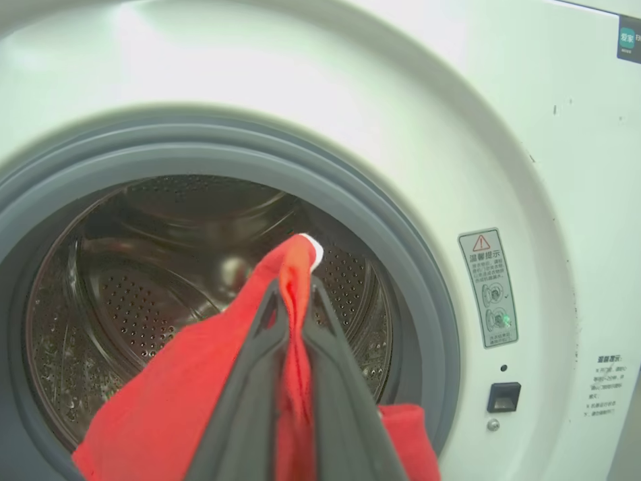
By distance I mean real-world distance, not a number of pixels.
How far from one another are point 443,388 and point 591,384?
88 millimetres

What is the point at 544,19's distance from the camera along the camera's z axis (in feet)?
0.54

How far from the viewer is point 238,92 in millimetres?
157

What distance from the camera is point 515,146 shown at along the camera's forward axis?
0.17 metres

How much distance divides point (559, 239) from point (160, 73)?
22.8 centimetres

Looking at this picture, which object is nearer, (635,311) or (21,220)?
(21,220)

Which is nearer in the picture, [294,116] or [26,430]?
[294,116]

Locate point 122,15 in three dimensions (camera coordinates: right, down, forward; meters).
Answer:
(-0.093, -0.107, 0.142)

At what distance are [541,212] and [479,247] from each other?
38 millimetres

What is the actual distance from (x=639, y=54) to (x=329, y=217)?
18.6 centimetres

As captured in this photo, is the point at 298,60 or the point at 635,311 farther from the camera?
the point at 635,311

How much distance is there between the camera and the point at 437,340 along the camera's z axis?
0.20m

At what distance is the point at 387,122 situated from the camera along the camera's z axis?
17.3 centimetres

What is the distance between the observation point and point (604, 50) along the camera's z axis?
6.75 inches

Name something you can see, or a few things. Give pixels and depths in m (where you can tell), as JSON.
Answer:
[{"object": "red garment", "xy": [160, 422]}, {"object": "washing machine", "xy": [536, 166], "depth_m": 0.178}]

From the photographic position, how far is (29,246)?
0.578 feet

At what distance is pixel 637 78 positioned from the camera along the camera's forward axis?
177 millimetres

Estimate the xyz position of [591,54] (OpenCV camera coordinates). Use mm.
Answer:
(141, -96, 171)
